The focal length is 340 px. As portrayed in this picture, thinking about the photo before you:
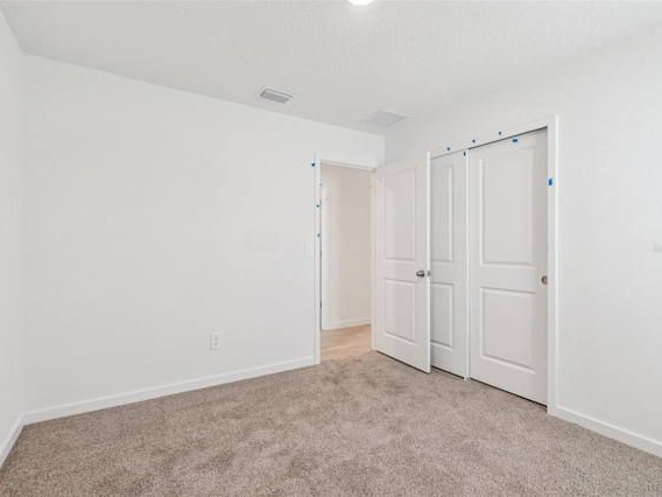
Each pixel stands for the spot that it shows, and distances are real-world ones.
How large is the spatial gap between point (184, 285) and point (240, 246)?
55cm

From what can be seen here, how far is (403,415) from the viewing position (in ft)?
7.67

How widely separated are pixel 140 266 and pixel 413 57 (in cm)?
241

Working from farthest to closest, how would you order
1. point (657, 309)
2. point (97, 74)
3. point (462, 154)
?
1. point (462, 154)
2. point (97, 74)
3. point (657, 309)

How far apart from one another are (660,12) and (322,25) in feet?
5.84

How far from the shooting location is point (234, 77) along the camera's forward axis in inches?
98.4

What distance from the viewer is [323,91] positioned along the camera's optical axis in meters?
2.74

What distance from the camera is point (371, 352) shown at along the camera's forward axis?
374cm

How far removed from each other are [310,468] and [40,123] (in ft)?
8.84

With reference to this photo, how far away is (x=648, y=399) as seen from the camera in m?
1.99

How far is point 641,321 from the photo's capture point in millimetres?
2024

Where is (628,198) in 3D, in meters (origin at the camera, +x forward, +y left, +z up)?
(2.07, -1.74, 0.29)

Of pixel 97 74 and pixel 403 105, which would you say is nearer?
pixel 97 74

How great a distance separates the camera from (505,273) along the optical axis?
9.05 feet

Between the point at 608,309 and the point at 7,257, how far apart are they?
3.54 m

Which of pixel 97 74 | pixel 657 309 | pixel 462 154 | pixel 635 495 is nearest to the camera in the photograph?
pixel 635 495

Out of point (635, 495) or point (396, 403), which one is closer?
point (635, 495)

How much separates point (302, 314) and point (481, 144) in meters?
2.16

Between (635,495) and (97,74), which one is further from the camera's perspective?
(97,74)

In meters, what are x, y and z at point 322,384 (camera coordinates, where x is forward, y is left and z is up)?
(2.86, 0.08, -1.13)

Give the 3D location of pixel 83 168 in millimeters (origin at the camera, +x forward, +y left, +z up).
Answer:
(2329, 1715, 551)

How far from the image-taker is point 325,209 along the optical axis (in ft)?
16.1

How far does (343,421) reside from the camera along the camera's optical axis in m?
2.24
